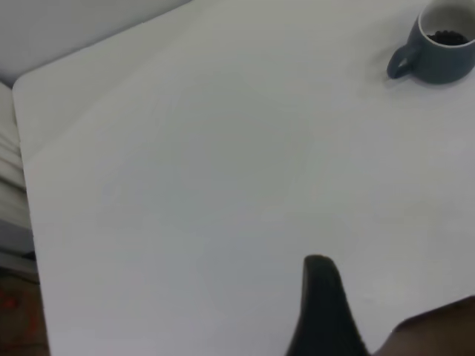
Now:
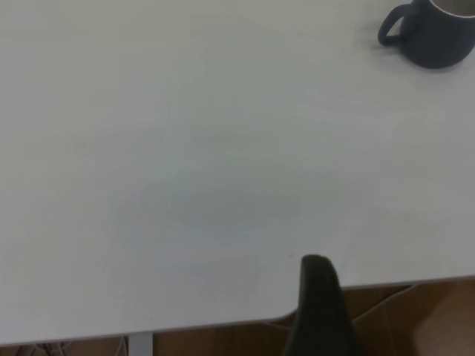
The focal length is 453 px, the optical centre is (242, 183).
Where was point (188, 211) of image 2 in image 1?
[270, 282]
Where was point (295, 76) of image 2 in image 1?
[321, 130]
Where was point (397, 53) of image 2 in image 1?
[409, 77]
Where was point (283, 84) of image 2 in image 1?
[314, 141]
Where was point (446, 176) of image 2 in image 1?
out of view
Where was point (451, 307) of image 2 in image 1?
out of view
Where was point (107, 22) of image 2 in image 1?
[150, 129]
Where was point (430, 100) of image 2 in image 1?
[450, 117]
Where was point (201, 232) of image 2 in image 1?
[286, 298]
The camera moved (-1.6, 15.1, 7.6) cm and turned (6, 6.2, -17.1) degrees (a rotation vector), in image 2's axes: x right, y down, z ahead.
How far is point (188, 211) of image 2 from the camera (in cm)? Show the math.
Match in image 1: (270, 282)
Lens distortion: small
With the camera's turn undone = (270, 282) rotated by (-6, -6.2, 17.1) degrees = (183, 329)
Shift in y = 329 - 211 = 118 px
Pixels from centre = 329 - 183 = 146 px
Depth = (focal length × move down - pixels from centre × move ahead) / shift = (453 × 15.1 - 146 × 7.6) / 118 = (6840.3 - 1109.6) / 118 = 5730.7 / 118 = 48.6 cm
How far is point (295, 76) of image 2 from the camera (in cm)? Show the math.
Match in image 1: (321, 130)
Lens distortion: small
With the camera's turn undone = (321, 130) rotated by (-6, -6.2, 17.1) degrees = (277, 195)
Shift in y = 195 - 76 = 119 px
Pixels from centre = 195 - 183 = 12 px
Depth = (focal length × move down - pixels from centre × move ahead) / shift = (453 × 15.1 - 12 × 7.6) / 119 = (6840.3 - 91.2) / 119 = 6749.1 / 119 = 56.7 cm
